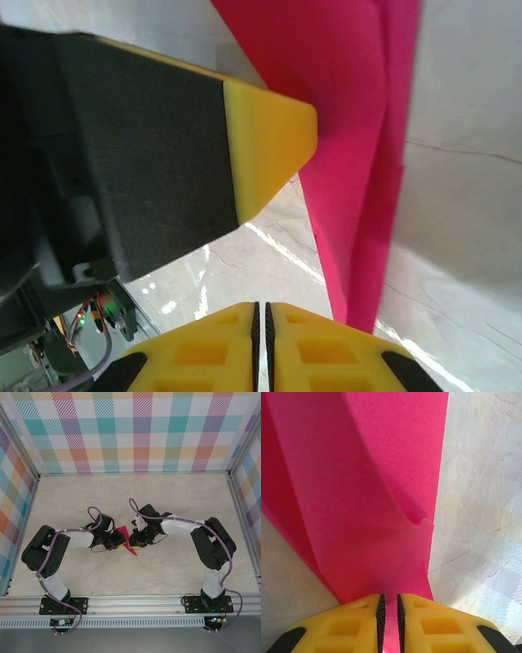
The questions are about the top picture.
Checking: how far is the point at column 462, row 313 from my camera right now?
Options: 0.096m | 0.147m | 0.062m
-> 0.096m
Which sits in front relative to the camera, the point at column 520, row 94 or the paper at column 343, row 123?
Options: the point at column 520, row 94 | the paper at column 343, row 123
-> the point at column 520, row 94
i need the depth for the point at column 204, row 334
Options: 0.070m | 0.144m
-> 0.070m
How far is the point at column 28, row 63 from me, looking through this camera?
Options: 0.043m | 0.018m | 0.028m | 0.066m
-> 0.066m
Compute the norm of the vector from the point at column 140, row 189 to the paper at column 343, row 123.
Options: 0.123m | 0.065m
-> 0.065m
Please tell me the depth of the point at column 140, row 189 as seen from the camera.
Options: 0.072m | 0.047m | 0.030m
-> 0.072m
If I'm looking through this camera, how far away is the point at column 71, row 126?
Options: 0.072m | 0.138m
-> 0.072m
